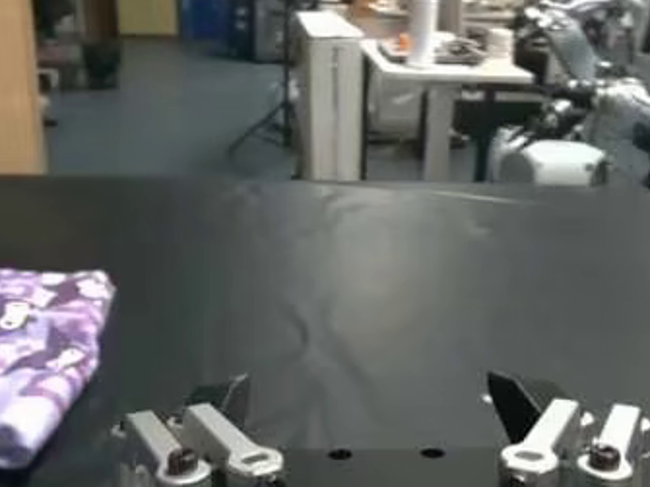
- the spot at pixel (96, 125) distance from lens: 161.8 inches
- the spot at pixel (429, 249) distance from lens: 24.1 inches
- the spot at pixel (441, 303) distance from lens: 20.4 inches
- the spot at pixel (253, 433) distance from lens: 15.0 inches
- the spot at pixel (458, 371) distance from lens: 17.3 inches
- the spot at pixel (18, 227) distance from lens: 24.8 inches
